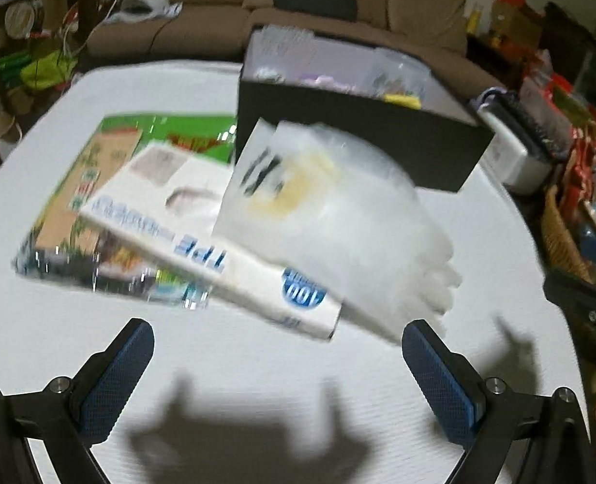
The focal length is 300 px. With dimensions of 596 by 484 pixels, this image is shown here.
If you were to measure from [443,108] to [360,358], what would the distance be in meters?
0.43

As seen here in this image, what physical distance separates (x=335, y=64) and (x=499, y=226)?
0.41 metres

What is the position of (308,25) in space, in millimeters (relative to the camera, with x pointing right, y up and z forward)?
(54, 820, 921)

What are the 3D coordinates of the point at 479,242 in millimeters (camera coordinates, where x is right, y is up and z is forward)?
(245, -2, 349)

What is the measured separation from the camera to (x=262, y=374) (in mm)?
213

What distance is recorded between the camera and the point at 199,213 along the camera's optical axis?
26.9 centimetres

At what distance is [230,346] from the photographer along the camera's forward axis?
22.2cm

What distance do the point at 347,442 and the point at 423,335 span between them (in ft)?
0.49

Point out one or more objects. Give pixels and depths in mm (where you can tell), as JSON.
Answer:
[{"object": "green flat packet", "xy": [69, 210], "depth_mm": 253}, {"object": "wicker basket", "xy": [565, 238]}, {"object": "white glove box", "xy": [207, 238], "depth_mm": 251}, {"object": "white table", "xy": [231, 407], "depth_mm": 193}, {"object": "white appliance", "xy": [516, 151], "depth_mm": 390}, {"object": "black open box", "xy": [385, 131], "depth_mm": 315}]

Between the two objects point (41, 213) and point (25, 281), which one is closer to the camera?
point (25, 281)

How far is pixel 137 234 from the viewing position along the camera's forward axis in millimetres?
233

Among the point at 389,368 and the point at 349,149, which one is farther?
the point at 349,149

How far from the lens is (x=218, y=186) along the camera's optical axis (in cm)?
29.1

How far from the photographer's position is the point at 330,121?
11.86 inches

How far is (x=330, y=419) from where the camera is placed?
0.20m

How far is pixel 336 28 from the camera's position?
96.6 cm

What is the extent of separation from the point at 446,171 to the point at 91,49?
3.977 feet

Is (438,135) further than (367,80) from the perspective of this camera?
No
